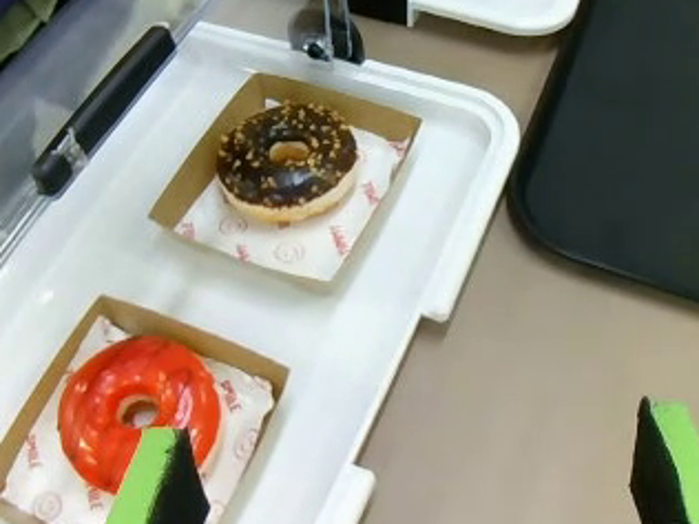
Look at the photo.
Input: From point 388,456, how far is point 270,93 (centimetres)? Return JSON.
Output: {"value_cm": 27.5}
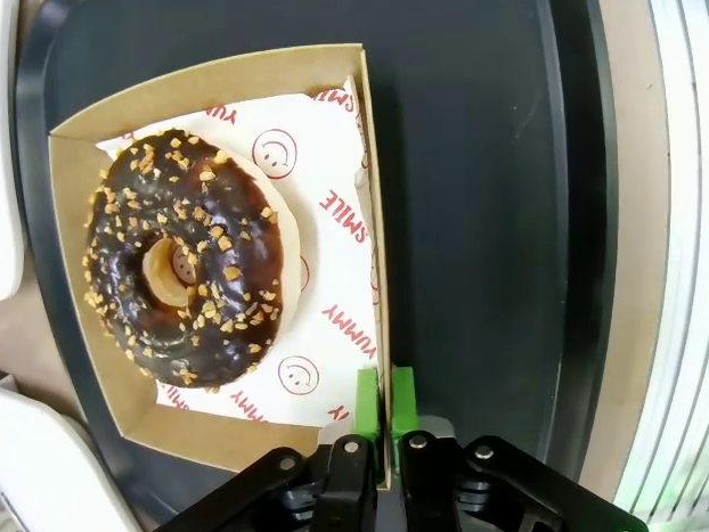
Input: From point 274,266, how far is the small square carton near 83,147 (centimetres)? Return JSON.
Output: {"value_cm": 10.2}
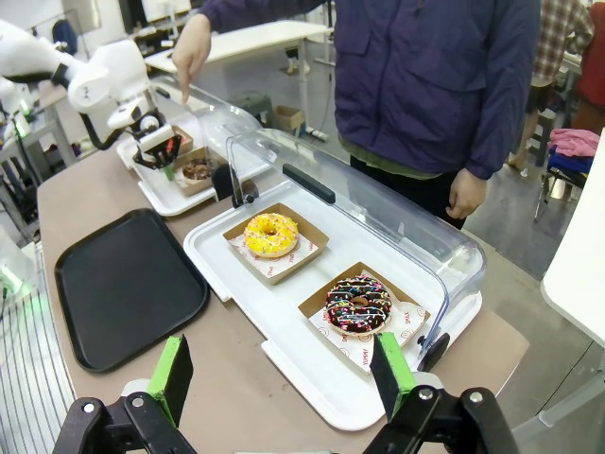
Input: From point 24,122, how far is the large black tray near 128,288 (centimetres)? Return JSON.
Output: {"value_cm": 151.4}
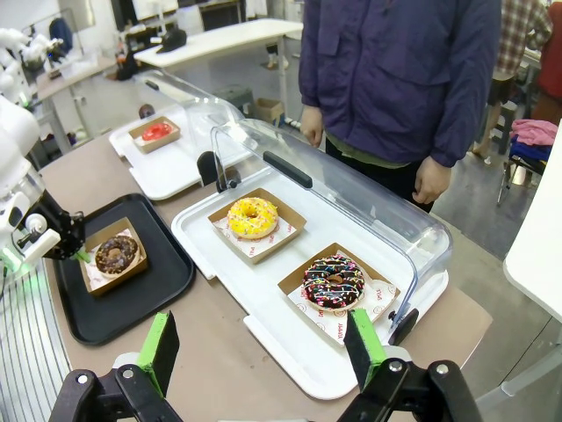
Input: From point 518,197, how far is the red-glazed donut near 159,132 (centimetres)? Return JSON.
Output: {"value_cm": 231.4}
